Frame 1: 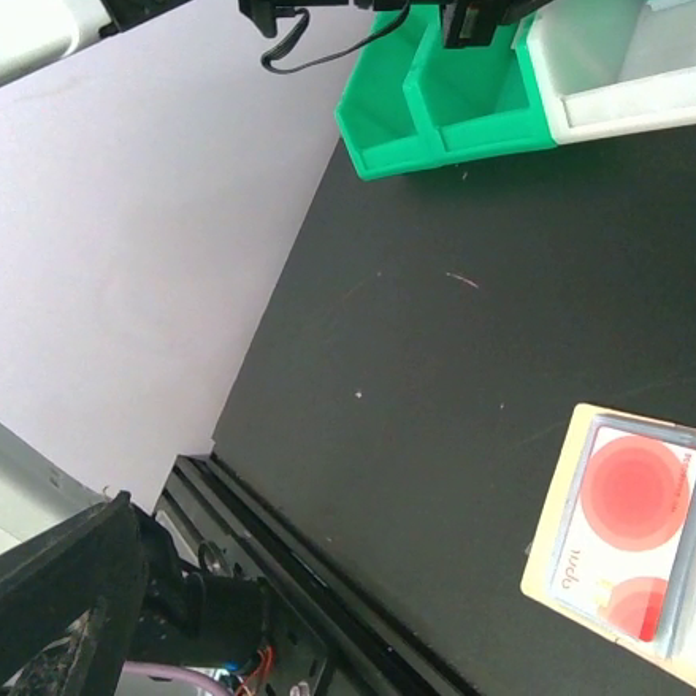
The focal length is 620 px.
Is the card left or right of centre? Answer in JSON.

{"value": "right"}

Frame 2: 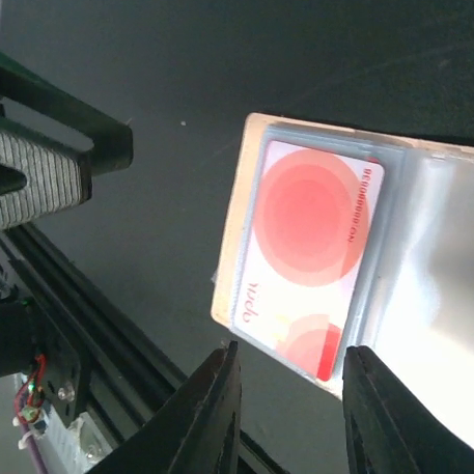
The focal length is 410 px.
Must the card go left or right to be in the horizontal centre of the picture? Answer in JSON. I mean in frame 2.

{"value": "left"}

